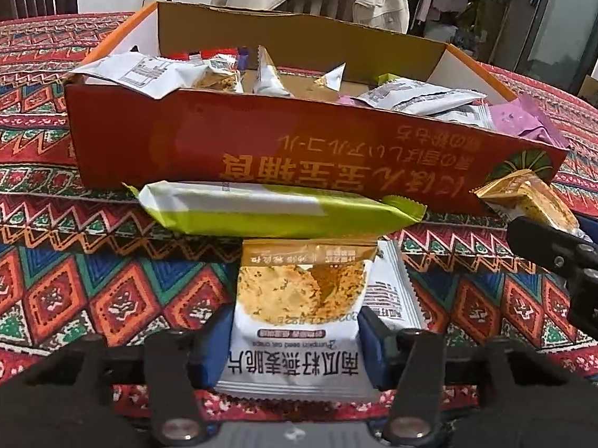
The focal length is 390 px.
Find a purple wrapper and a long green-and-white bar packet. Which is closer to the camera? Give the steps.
Purple wrapper: pixel (523, 120), depth ≈ 25.6 cm
Long green-and-white bar packet: pixel (268, 212), depth ≈ 18.7 cm
Depths: 18.7 < 25.6
Answer: long green-and-white bar packet
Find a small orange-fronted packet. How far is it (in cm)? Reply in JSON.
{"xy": [528, 196], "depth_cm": 16.4}
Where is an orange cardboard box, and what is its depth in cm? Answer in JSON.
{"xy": [310, 157], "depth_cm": 21.7}
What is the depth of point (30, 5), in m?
0.67
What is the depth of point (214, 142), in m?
0.20
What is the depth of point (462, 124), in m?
0.21
